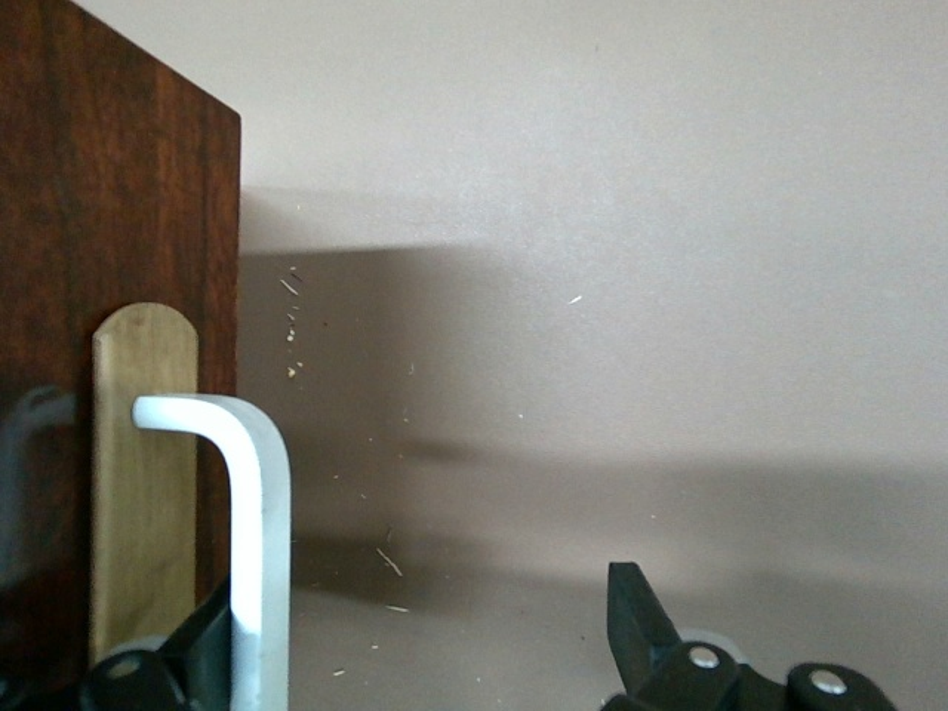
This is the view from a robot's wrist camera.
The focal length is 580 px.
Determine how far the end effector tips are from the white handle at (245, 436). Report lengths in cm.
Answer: about 7.3 cm
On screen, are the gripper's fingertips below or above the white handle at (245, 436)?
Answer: below
